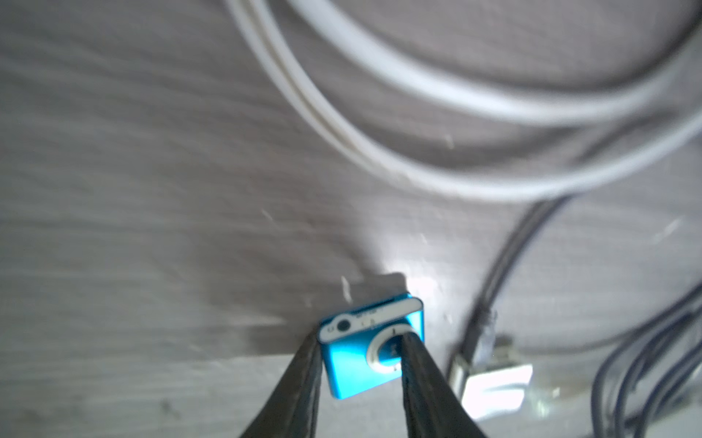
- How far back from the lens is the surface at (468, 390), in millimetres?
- Depth: 110 millimetres.
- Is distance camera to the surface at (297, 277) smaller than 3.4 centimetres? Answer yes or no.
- No
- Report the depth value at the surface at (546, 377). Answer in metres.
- I'd estimate 0.143 metres.
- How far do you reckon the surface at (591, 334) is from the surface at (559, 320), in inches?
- 1.4 inches or so.
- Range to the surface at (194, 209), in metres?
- Close to 0.064 metres.
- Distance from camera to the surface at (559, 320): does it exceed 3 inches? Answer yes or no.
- Yes
